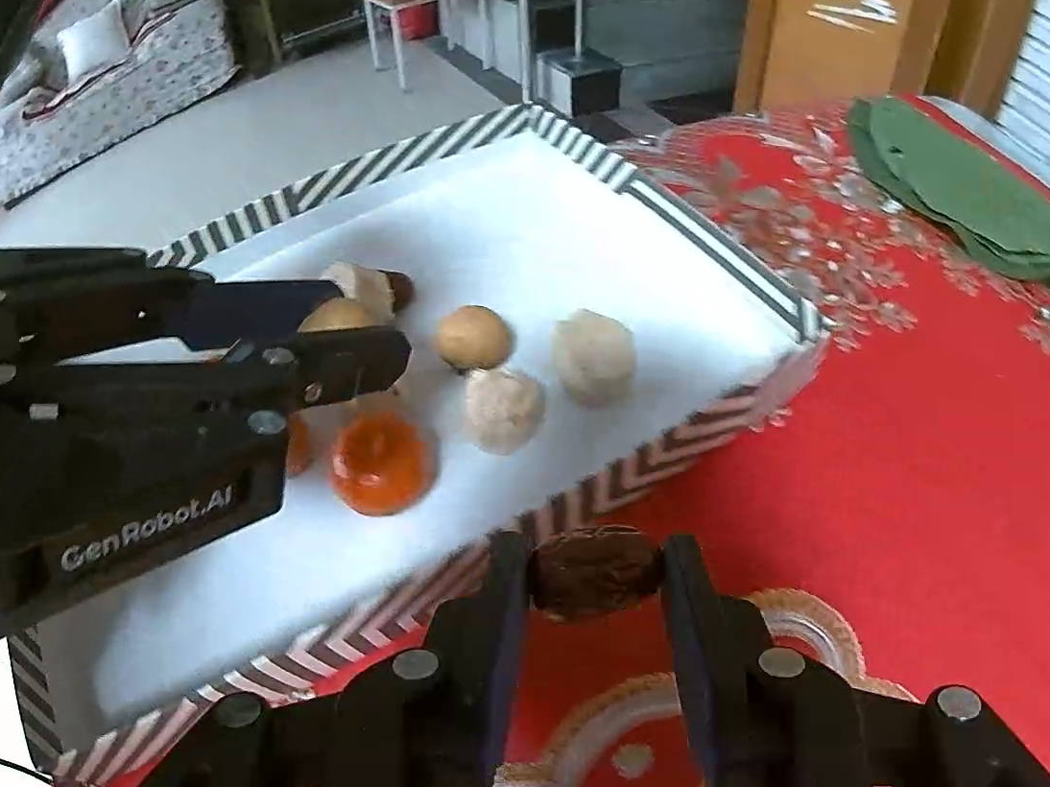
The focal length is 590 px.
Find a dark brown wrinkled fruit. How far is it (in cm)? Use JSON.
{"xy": [595, 570], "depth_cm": 11.2}
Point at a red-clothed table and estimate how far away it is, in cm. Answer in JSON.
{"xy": [964, 469], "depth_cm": 21.4}
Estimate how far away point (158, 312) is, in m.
0.128
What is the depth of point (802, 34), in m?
0.910
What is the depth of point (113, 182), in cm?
183.7
